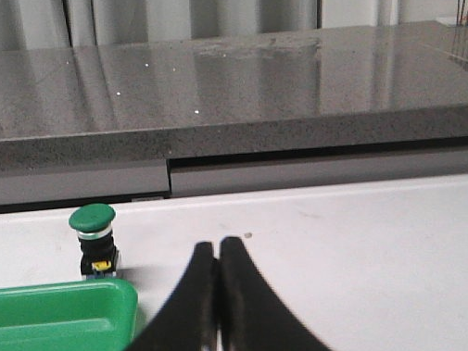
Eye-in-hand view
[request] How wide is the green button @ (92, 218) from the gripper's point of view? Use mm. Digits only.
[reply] 37
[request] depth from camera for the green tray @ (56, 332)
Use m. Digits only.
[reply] 0.375
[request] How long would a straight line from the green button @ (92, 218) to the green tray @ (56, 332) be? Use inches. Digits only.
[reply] 3.7
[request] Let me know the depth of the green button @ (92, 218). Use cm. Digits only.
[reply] 38.9
